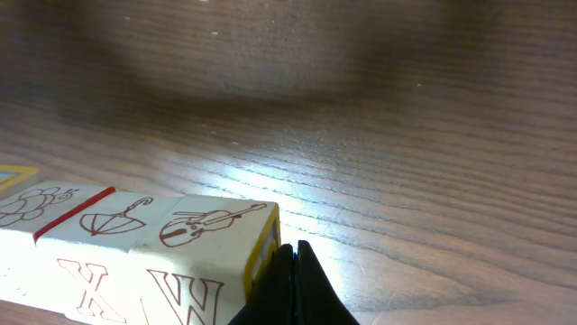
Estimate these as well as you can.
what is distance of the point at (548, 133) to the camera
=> 13.8 centimetres
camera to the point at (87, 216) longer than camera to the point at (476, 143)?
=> no
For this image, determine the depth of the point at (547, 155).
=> 14.0 centimetres
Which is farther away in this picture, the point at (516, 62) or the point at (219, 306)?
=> the point at (516, 62)
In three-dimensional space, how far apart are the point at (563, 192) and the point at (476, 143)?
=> 4.8 centimetres
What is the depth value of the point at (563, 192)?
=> 14.2 centimetres
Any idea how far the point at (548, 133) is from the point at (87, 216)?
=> 19.8 centimetres
